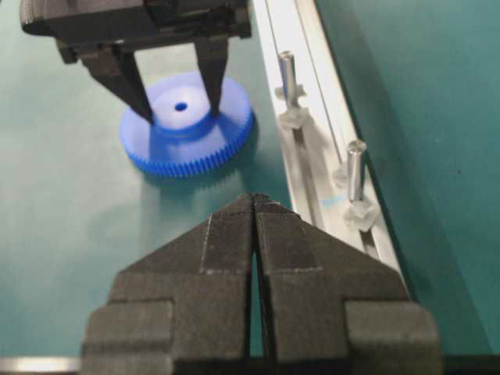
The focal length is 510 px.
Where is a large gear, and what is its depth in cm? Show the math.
Pixel: (188, 142)
Opposite edges: (123, 146), (249, 104)
Apparent size = √((249 - 123)² + (146 - 104)²) = 133 px
Real size ≈ 11.7 cm
Depth = focal length × real size / apparent size = 510 × 11.7 / 133 = 44.9 cm
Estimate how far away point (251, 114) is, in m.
0.46
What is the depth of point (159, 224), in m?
0.40
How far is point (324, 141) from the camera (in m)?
0.41
